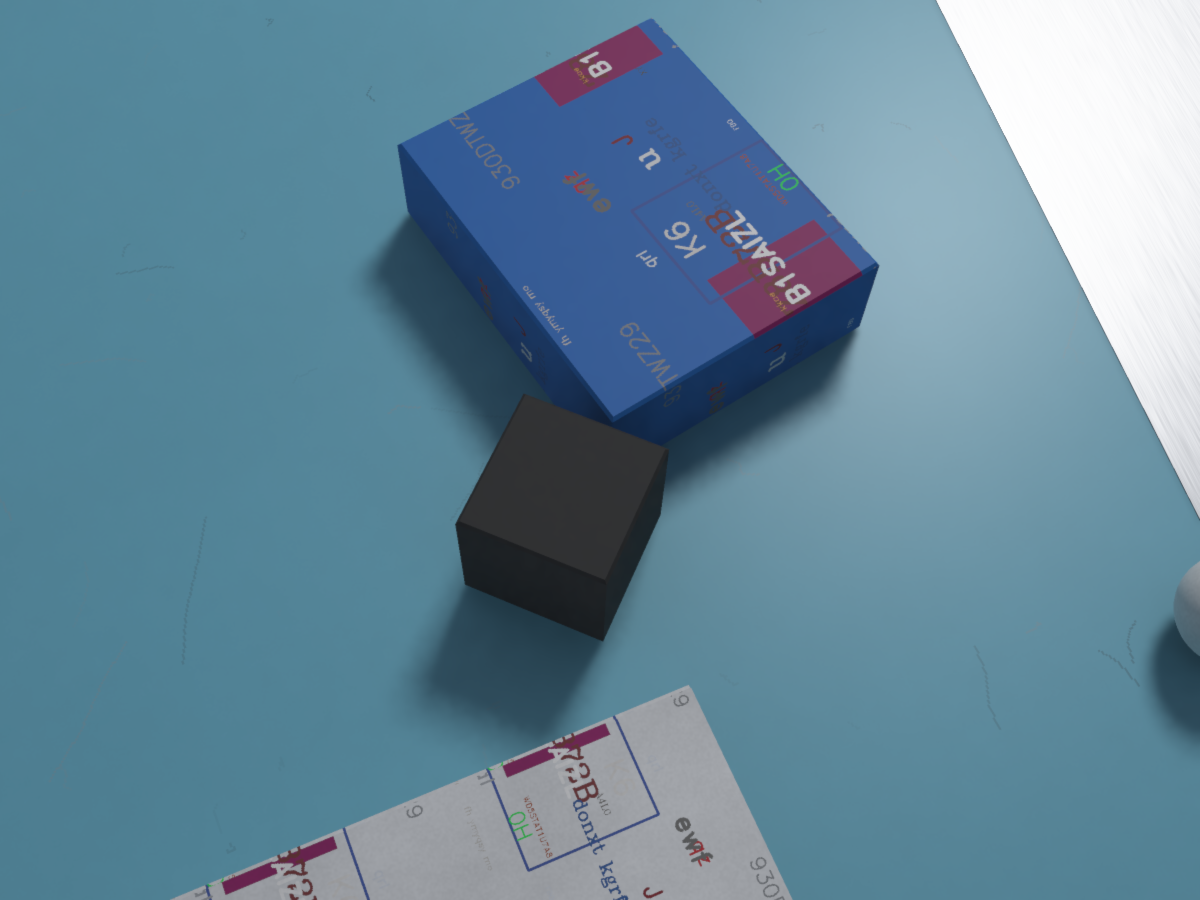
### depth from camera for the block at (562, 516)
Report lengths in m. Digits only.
0.30

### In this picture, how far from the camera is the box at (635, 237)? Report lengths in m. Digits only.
0.34

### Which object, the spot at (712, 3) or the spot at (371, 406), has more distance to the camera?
spot at (712, 3)

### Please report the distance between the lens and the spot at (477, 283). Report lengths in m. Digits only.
0.36

